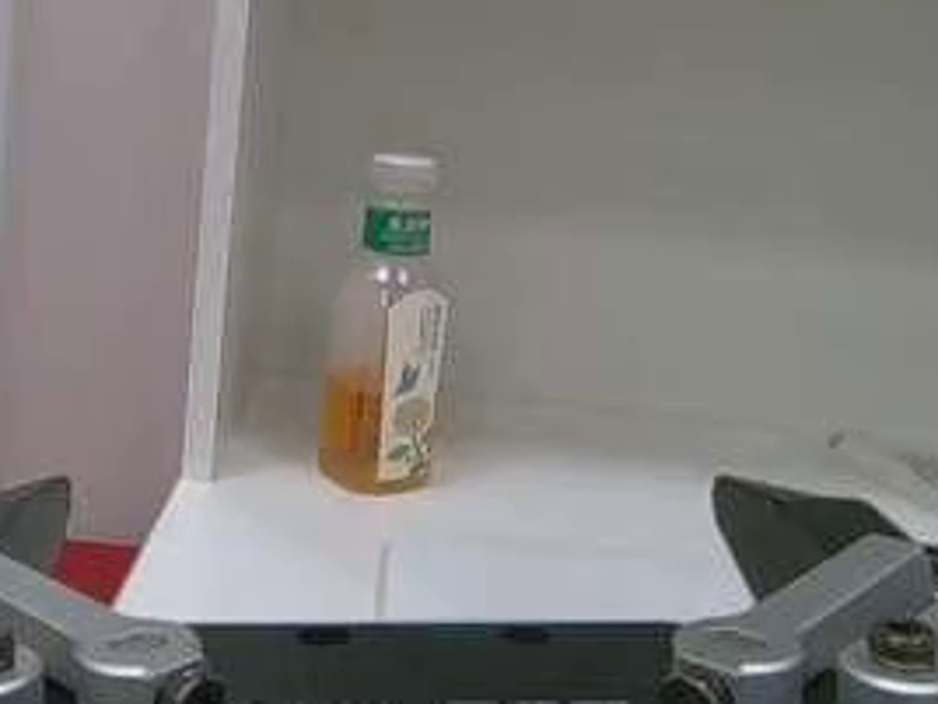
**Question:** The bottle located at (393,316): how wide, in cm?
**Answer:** Something like 6.7 centimeters.

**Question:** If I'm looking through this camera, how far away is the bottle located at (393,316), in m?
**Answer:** Roughly 0.784 meters.

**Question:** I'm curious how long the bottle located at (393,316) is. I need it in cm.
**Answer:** It measures roughly 19.9 centimeters.

